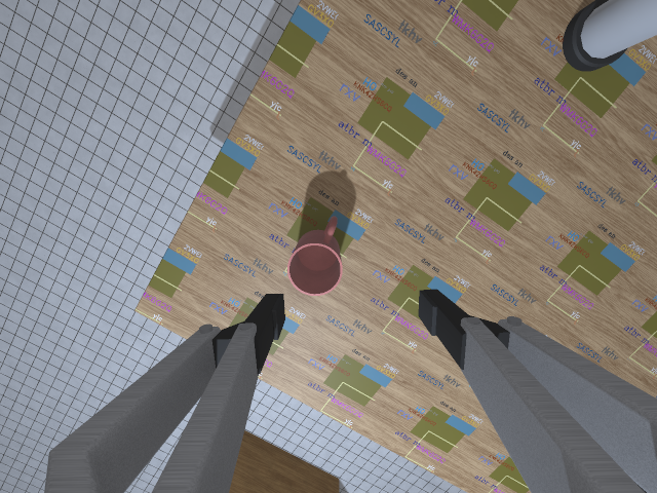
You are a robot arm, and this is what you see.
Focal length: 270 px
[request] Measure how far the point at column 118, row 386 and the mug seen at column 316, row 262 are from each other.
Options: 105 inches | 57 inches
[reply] 57 inches
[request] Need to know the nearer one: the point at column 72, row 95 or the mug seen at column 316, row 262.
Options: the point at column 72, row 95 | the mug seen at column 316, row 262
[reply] the mug seen at column 316, row 262
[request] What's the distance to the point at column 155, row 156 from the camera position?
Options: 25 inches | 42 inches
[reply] 42 inches
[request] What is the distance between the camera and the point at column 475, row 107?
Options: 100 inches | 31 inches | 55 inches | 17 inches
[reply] 17 inches
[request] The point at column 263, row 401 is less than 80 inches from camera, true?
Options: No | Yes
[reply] Yes
